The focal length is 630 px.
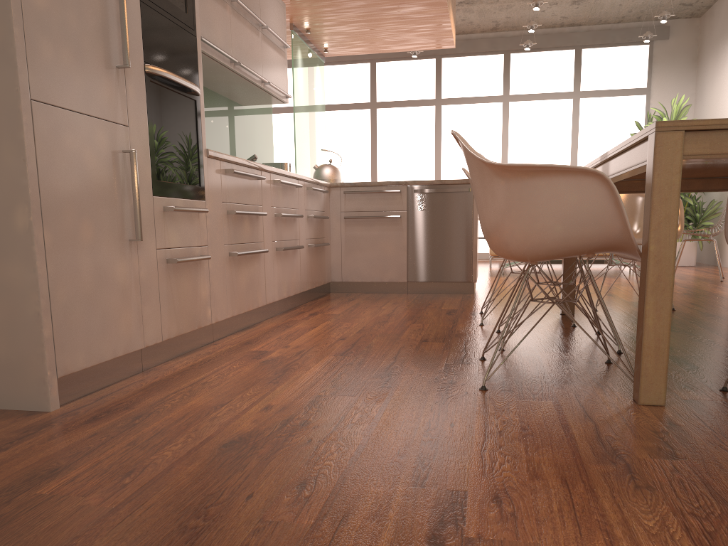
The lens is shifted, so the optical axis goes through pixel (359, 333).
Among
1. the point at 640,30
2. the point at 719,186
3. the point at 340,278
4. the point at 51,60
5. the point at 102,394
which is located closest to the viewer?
the point at 51,60

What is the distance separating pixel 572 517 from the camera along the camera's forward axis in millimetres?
1153

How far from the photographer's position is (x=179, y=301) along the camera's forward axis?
265 cm

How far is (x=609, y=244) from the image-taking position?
1.96 m

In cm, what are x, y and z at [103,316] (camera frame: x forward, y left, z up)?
(212, 87, 6)

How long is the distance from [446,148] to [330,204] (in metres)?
5.25

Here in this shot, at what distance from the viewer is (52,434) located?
167 centimetres

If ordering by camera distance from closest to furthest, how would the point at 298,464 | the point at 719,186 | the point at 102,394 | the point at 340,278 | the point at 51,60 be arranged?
1. the point at 298,464
2. the point at 51,60
3. the point at 102,394
4. the point at 719,186
5. the point at 340,278

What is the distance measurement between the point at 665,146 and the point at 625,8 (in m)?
8.18

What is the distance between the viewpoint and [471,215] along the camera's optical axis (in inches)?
194

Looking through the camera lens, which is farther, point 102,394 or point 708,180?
point 708,180

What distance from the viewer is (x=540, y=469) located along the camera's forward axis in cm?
138

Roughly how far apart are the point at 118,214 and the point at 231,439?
3.41 ft

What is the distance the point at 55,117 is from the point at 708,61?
30.2ft

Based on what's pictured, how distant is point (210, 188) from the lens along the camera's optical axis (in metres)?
2.92

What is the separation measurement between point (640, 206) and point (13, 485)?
4.13 m

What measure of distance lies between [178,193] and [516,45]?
825 cm

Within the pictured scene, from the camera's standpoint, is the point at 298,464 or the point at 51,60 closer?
the point at 298,464

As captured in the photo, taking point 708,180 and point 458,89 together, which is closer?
point 708,180

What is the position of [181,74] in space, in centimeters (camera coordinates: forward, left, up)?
(263, 74, 109)

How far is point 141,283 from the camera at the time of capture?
2352 mm

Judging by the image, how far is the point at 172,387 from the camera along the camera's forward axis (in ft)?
7.04

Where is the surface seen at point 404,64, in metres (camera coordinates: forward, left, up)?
(9.71, -0.70, 4.17)
